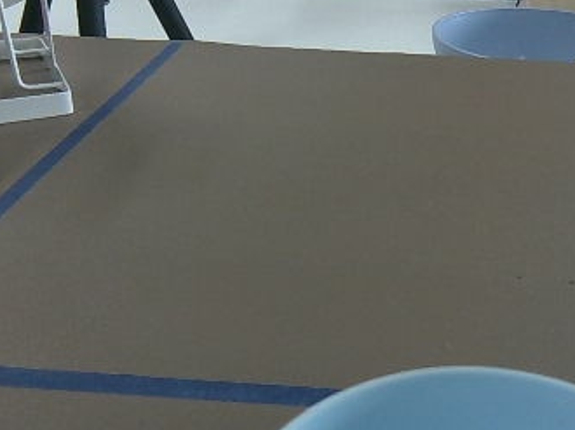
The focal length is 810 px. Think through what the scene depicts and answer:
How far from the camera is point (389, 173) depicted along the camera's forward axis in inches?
16.72

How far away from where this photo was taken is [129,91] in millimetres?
542

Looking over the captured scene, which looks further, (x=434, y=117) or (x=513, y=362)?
(x=434, y=117)

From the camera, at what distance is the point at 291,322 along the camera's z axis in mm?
308

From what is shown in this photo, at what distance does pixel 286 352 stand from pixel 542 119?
0.276 meters

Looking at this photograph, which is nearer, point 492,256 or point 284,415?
point 284,415

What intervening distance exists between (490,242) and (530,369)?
90 millimetres

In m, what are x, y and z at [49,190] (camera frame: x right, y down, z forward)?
(-0.115, -0.012, 0.413)

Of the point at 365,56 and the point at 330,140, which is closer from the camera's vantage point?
the point at 330,140

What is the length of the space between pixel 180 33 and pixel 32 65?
313 mm

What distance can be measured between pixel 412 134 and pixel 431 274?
0.505 feet

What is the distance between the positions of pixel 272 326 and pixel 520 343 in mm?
92

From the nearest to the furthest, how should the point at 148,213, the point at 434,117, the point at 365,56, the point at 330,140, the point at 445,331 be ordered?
the point at 445,331 < the point at 148,213 < the point at 330,140 < the point at 434,117 < the point at 365,56

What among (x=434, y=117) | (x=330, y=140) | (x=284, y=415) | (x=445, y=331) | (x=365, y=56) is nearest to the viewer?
(x=284, y=415)

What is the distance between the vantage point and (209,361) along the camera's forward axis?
29.0cm

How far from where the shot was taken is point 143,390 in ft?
0.909

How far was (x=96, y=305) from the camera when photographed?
32.4 cm

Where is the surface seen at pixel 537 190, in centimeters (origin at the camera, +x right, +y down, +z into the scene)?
(12.7, -1.2, 40.2)

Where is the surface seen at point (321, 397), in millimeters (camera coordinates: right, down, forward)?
(11, 61, 270)

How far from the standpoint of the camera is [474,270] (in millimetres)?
337

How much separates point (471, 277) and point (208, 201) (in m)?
0.137

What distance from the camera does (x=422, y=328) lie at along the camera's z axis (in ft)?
0.990

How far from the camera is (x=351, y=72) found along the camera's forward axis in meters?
0.573
